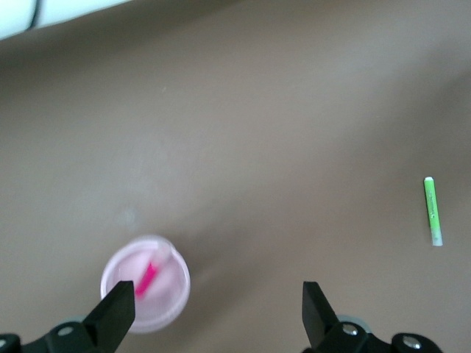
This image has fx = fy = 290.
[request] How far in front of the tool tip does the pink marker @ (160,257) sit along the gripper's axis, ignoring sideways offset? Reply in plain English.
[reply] It's 192 mm.
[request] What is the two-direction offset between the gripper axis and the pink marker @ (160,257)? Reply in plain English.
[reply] Shift 87 mm left and 53 mm down.
